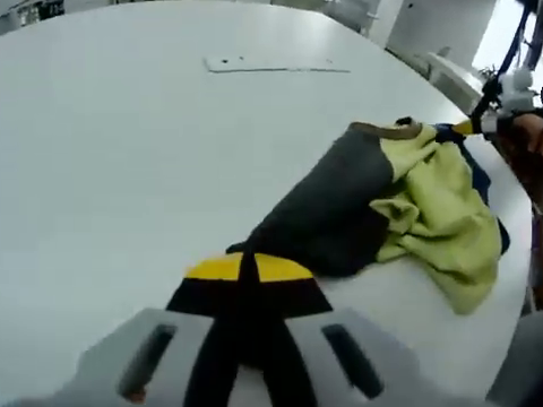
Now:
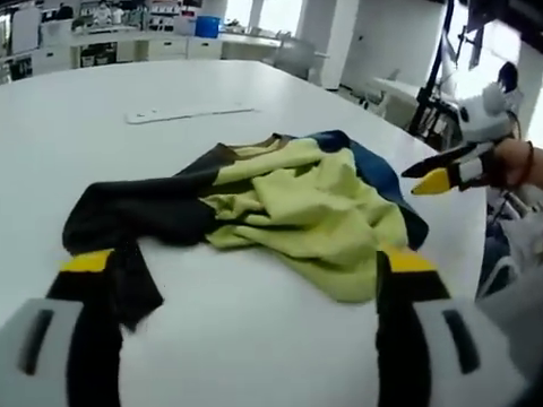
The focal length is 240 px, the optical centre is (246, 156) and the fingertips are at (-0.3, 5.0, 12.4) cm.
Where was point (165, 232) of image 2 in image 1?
[346, 244]
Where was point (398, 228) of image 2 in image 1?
[498, 240]
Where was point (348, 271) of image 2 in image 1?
[472, 284]
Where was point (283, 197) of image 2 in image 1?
[442, 205]
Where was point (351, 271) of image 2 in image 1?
[473, 284]
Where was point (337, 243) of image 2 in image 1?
[475, 257]
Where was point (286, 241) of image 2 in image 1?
[436, 253]
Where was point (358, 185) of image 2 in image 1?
[470, 189]
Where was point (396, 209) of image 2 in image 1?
[498, 221]
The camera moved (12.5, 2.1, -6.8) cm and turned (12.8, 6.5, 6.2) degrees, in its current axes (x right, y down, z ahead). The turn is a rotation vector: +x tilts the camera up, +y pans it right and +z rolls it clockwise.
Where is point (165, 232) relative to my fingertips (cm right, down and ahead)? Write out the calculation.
Match in image 1: (346, 244)
Lens distortion: too large to triangulate
Depth ~ 20.7 cm
Right of the camera ~ -7.5 cm
Down from the camera ~ 7.1 cm
Offset = (right, down, depth) - fingertips = (-7.5, 7.1, 20.7) - (-0.3, 5.0, 12.4) = (-7.2, 2.1, 8.3) cm
Between the fingers? no
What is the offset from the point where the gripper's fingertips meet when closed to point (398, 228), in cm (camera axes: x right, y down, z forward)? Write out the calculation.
Match in image 1: (498, 240)
Lens distortion: too large to triangulate
Depth ~ 23.3 cm
Right of the camera ~ 18.2 cm
Down from the camera ~ 8.6 cm
Offset = (right, down, depth) - fingertips = (18.2, 8.6, 23.3) - (-0.3, 5.0, 12.4) = (18.5, 3.6, 10.9) cm
Between the fingers? no
